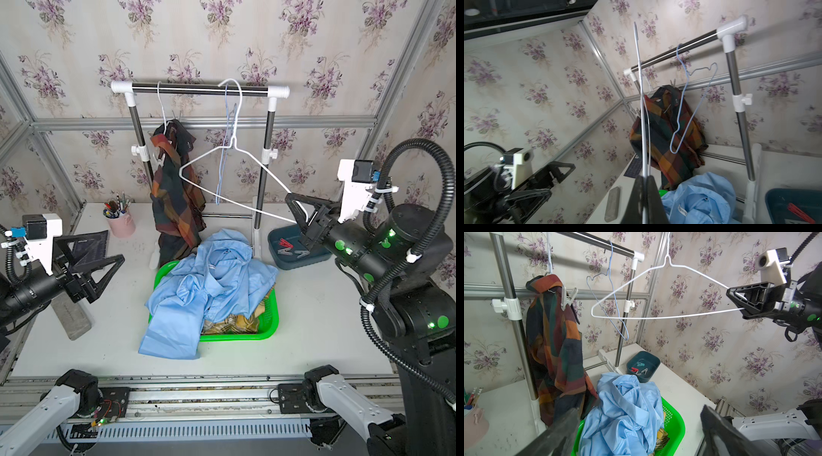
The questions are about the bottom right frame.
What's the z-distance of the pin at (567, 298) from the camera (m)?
0.302
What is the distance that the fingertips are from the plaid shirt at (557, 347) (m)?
0.323
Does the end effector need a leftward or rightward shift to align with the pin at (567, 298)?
left
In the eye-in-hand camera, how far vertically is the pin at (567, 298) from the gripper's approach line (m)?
up: 0.040
